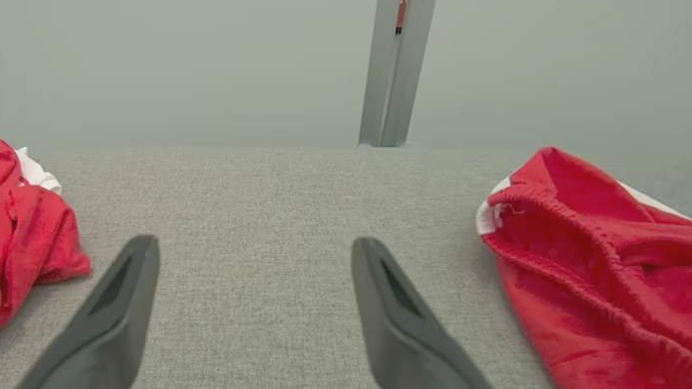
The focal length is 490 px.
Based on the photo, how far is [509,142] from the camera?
0.84 meters

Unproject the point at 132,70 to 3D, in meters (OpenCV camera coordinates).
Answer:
(-0.305, -0.182, 0.668)

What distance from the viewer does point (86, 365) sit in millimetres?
64

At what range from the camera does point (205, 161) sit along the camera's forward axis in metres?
0.41

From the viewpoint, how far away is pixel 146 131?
2.343 feet

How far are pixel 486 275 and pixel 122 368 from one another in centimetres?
25.7

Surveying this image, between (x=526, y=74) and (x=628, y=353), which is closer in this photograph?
(x=628, y=353)

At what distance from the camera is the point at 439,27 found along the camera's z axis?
2.402 ft

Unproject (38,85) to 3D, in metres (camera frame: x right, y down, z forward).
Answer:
(-0.447, -0.165, 0.647)

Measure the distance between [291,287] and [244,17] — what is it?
50.8cm

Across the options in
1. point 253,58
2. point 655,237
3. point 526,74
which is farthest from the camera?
point 526,74

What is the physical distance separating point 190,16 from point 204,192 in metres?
0.40

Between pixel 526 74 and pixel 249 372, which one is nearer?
pixel 249 372

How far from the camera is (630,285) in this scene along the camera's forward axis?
0.25 metres

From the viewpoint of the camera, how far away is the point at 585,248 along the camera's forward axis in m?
0.26

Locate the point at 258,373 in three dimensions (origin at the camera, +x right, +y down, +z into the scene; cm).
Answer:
(-4.0, 8.4, 21.8)

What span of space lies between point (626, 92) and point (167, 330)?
32.32 inches

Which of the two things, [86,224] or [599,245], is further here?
[86,224]

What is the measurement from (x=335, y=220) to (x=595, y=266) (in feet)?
0.48

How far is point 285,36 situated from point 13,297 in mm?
558

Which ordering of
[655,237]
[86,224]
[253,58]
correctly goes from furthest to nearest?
[253,58]
[86,224]
[655,237]

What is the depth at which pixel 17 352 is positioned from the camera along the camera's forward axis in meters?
0.21

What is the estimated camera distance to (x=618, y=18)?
0.78 m
